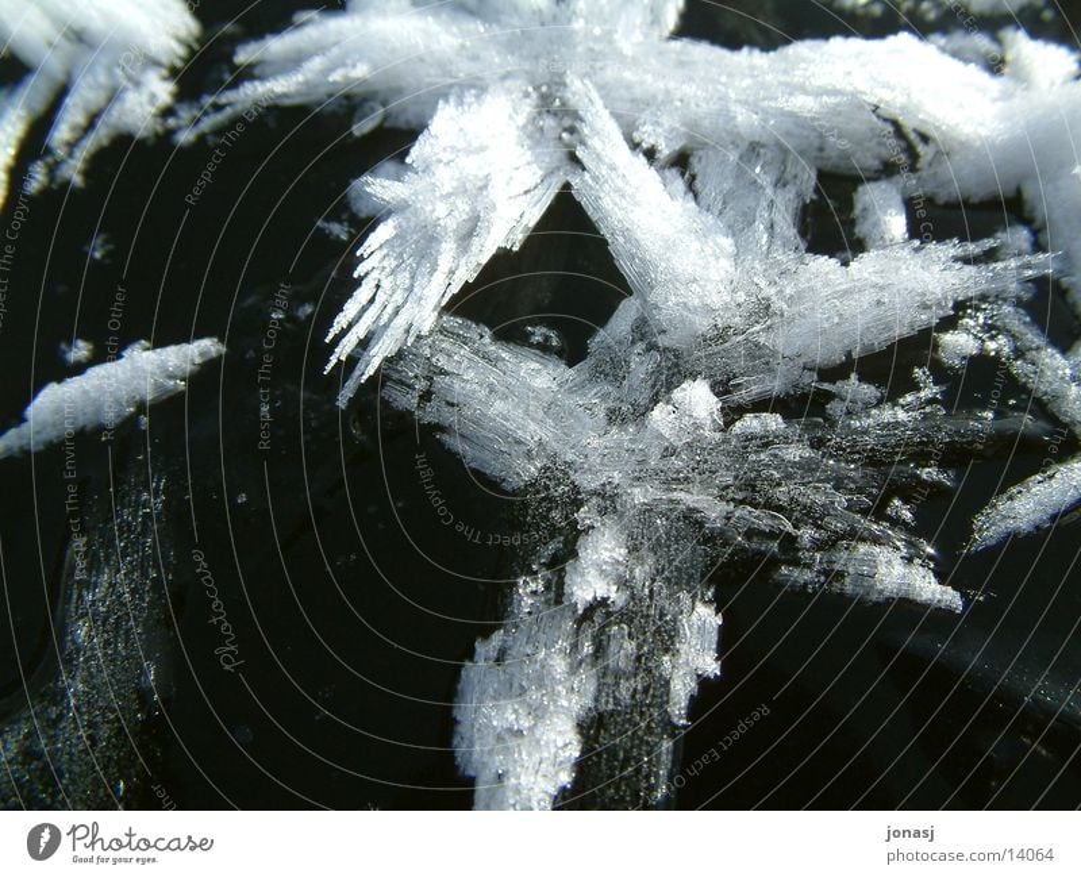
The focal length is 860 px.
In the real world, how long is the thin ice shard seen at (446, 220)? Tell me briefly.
3.2 cm, roughly.
